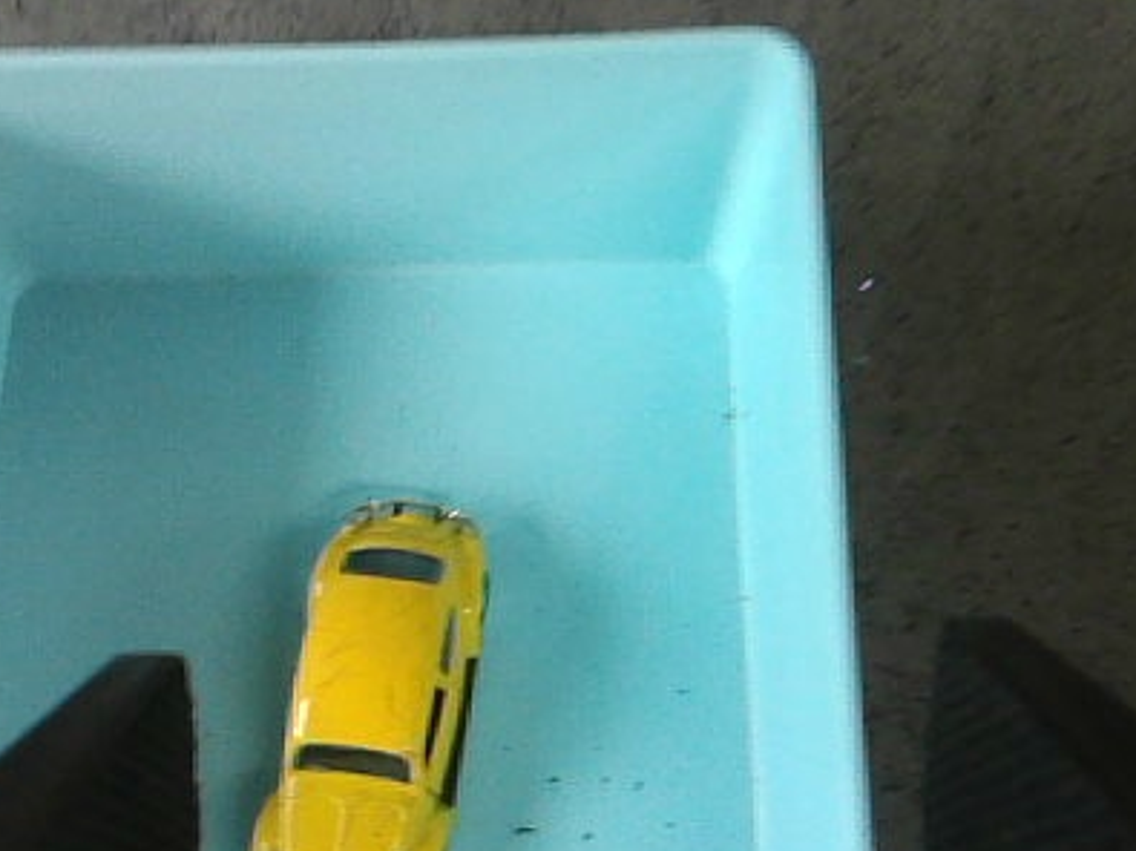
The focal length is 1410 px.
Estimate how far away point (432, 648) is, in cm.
35.4
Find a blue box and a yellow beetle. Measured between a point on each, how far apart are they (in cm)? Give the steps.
Blue box: at (122, 314), depth ≈ 43.2 cm
Yellow beetle: at (352, 838), depth ≈ 33.3 cm
Difference across the image ≈ 15.4 cm
Depth difference = 43.2 - 33.3 = 9.9 cm
Total distance = √(difference across the image² + depth difference²) = √(15.4² + 9.9²) = 18.3 cm
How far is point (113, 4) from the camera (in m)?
0.47
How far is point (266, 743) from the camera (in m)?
0.39
